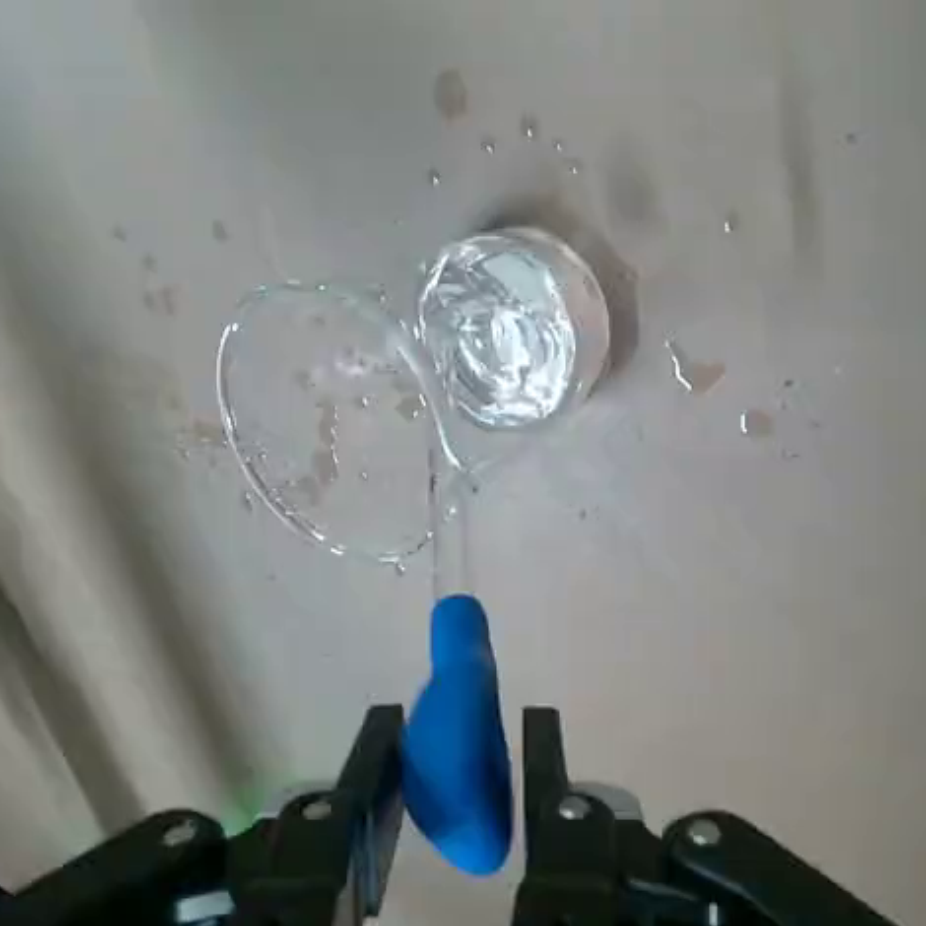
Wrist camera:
Robot: what's my move to the pipette at (458,720) in my own frame, on all axes (mm)? Answer in JSON. Positive means right and up and forward.
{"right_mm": 0, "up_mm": 12, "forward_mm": -16}
